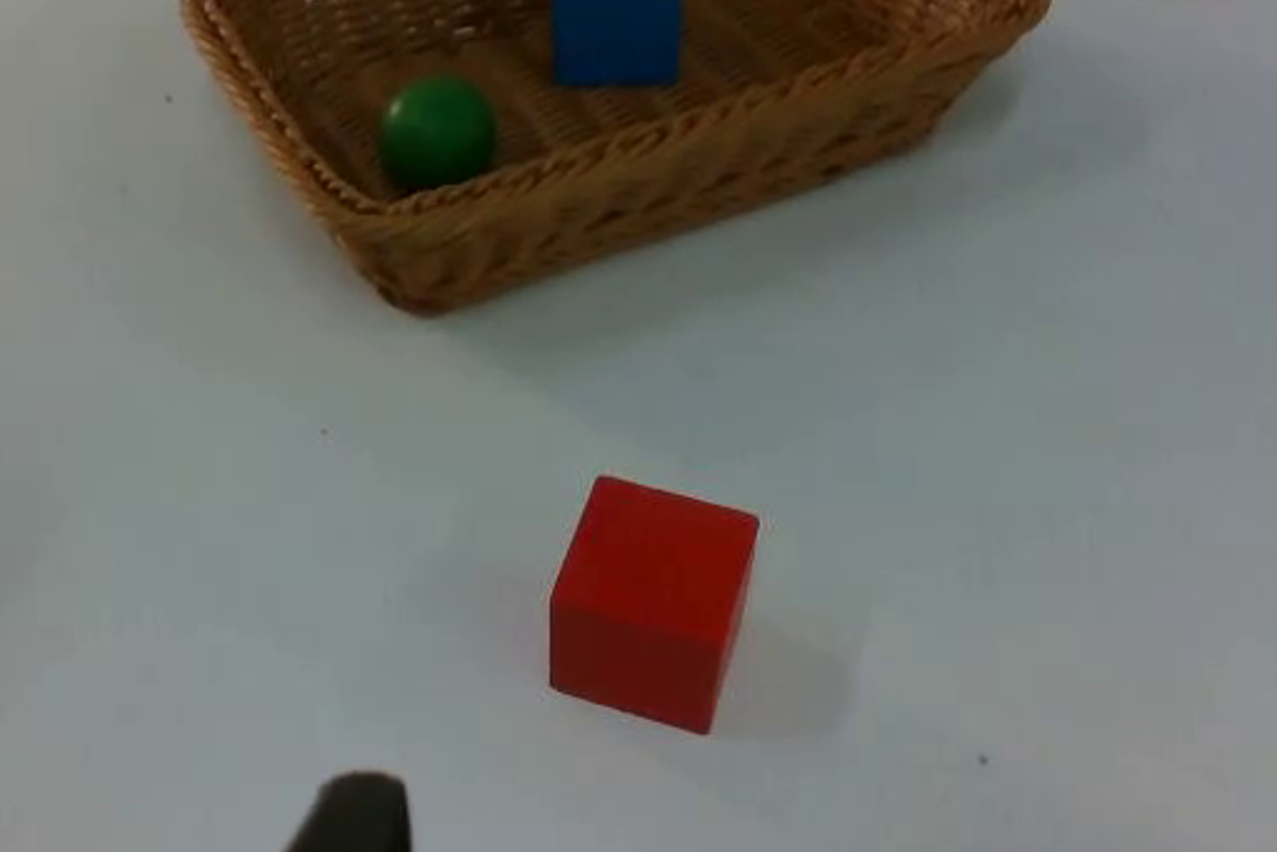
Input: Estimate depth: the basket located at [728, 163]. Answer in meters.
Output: 0.556 meters.
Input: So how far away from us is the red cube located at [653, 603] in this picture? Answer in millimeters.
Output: 413 millimeters.
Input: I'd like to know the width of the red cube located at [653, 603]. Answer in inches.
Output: 2.0 inches.
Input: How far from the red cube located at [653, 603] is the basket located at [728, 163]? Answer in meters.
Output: 0.211 meters.
